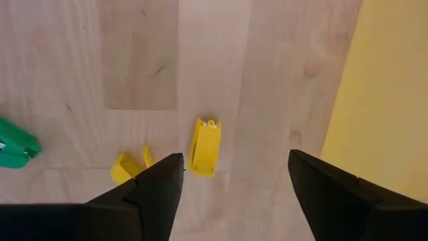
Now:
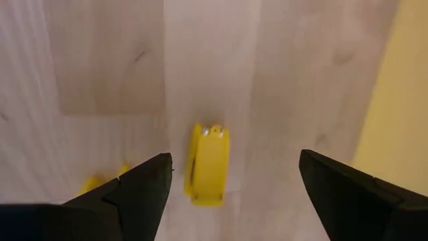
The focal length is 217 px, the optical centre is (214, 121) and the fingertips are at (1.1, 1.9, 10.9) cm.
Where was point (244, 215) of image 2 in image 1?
[232, 190]
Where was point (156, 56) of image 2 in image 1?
[172, 70]
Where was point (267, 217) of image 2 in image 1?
[251, 192]
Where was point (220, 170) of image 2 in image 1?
[214, 151]
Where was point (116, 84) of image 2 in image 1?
[142, 88]
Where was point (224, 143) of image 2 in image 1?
[217, 132]
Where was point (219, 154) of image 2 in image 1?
[213, 140]
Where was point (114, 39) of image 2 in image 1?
[144, 57]
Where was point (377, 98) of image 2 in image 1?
[337, 105]
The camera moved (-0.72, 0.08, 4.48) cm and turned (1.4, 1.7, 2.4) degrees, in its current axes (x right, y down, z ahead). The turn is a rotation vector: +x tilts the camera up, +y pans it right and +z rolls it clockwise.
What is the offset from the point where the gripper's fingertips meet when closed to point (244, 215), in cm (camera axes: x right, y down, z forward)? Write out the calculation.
In image 1: (232, 190)
Lens distortion: small
Without the rotation = (232, 190) rotated by (-1.4, -1.7, -2.4) degrees = (229, 195)
Shift in y = 195 - 215 = -20 px
Pixels from centre = 195 - 121 = 74 px
Depth = (focal length * move down - pixels from centre * move ahead) / shift = (217 * 0.08 - 74 * 4.48) / (-20) = (17.36 - 331.52) / (-20) = -314.16 / (-20) = 15.7 cm
Right of the camera = (x - centre x) * depth / focal length = (244 - 214) * 15.7 / 217 = 2.2 cm
Down from the camera = (y - centre y) * depth / focal length = (215 - 121) * 15.7 / 217 = 6.8 cm
Offset = (right, down, depth) - fingertips = (2.2, 6.8, 15.7) - (1.1, 1.9, 10.9) = (1.1, 4.9, 4.8) cm
Between the fingers? no
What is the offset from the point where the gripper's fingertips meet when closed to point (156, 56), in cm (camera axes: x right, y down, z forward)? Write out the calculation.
In image 1: (172, 70)
Lens distortion: small
Without the rotation = (172, 70) rotated by (-1.4, -1.7, -2.4) degrees = (164, 77)
Shift in y = 77 - 56 = 21 px
Pixels from centre = 77 - 121 = -44 px
Depth = (focal length * move down - pixels from centre * move ahead) / shift = (217 * 0.08 - (-44) * 4.48) / 21 = (17.36 - (-197.12)) / 21 = 214.48 / 21 = 10.2 cm
Right of the camera = (x - centre x) * depth / focal length = (156 - 214) * 10.2 / 217 = -2.7 cm
Down from the camera = (y - centre y) * depth / focal length = (56 - 121) * 10.2 / 217 = -3.1 cm
Offset = (right, down, depth) - fingertips = (-2.7, -3.1, 10.2) - (1.1, 1.9, 10.9) = (-3.8, -5.0, -0.7) cm
Between the fingers? no
